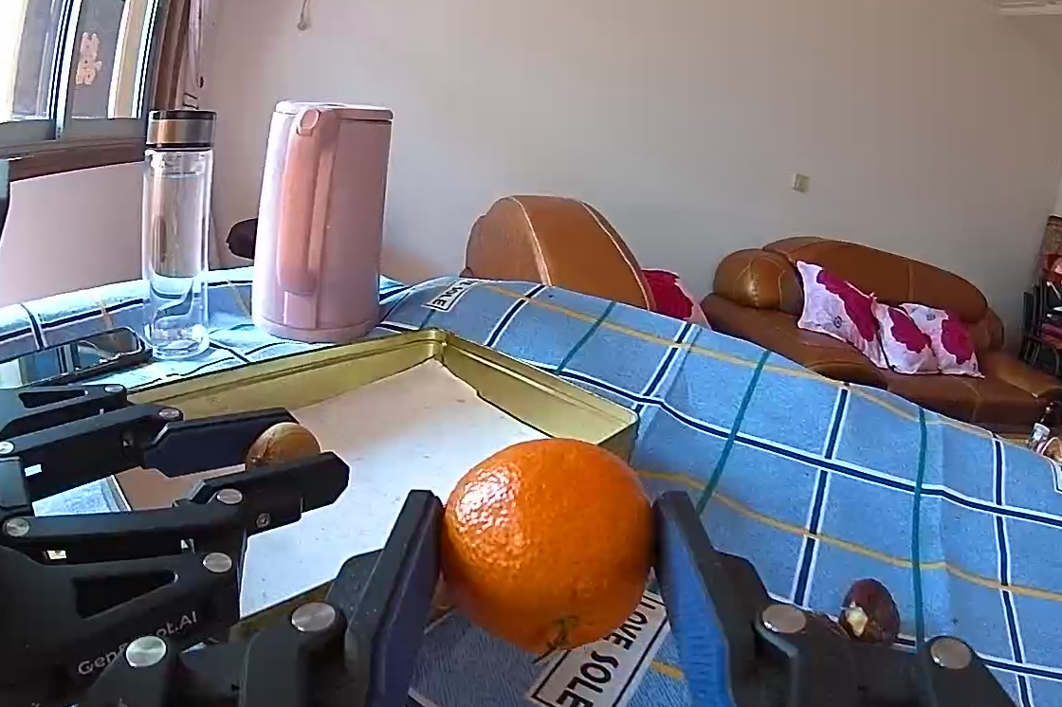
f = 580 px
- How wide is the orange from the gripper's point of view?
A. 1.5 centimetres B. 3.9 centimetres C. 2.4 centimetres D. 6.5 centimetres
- B
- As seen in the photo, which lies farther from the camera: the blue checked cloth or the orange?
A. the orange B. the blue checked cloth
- B
